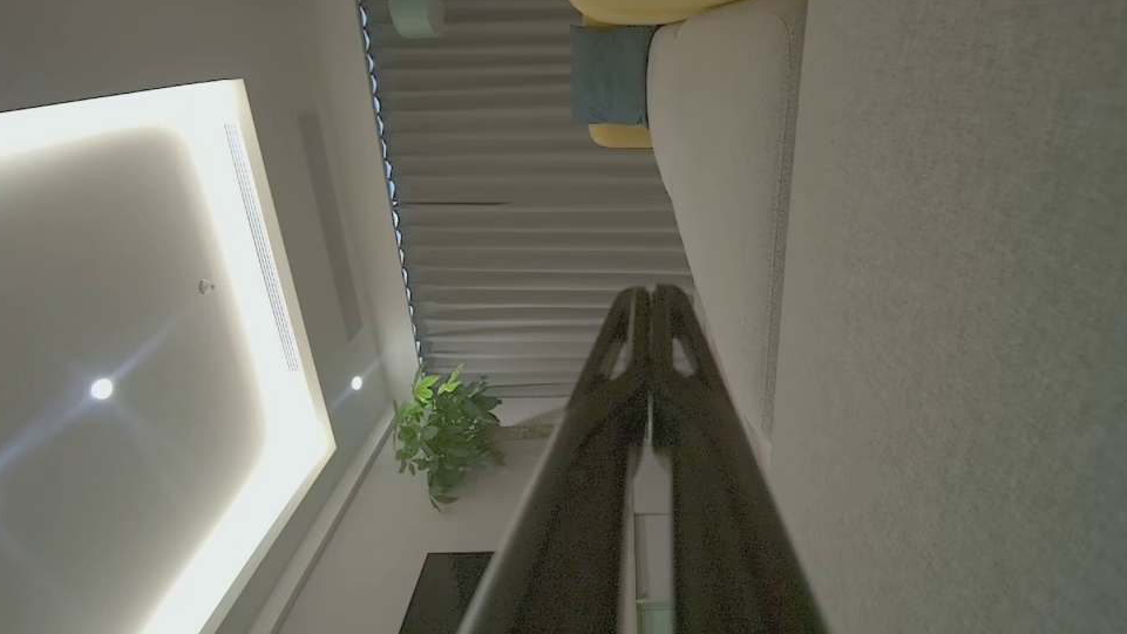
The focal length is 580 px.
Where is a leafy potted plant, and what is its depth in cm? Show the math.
Position in the image: (447, 429)
Opposite edges: (399, 466), (488, 395)
Apparent span = sqrt((488 - 399)^2 + (466 - 395)^2) = 114 px
True span ≈ 71.4 cm
Distance from the camera = focal length * true span / apparent span = 580 * 71.4 / 114 = 363.3 cm
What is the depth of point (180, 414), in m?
2.513
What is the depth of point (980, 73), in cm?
18.2
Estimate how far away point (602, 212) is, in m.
3.944
